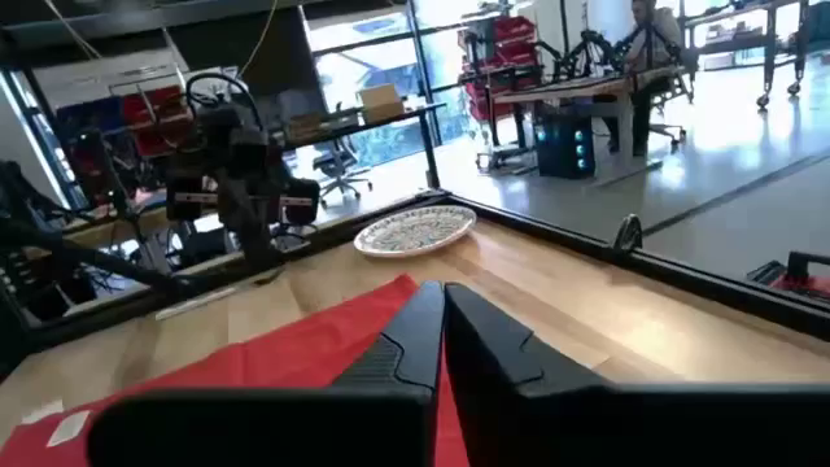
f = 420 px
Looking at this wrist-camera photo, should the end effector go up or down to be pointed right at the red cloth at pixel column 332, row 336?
The gripper should go down.
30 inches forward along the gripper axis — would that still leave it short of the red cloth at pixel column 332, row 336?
No
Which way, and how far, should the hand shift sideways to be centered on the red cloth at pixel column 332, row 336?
Roughly 3.9 inches left.
